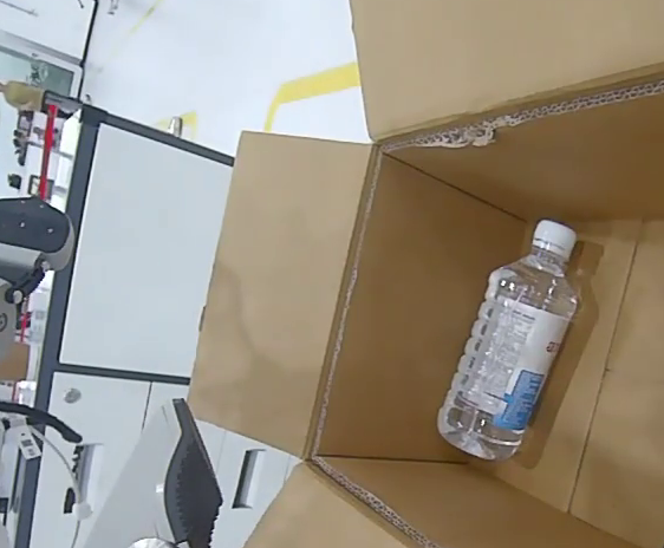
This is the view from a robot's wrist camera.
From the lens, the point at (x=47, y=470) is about 85.7 centimeters away.
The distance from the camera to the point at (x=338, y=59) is 248.8 centimeters.
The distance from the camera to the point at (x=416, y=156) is 39.4 centimeters.
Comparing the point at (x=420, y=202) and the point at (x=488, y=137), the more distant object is the point at (x=420, y=202).
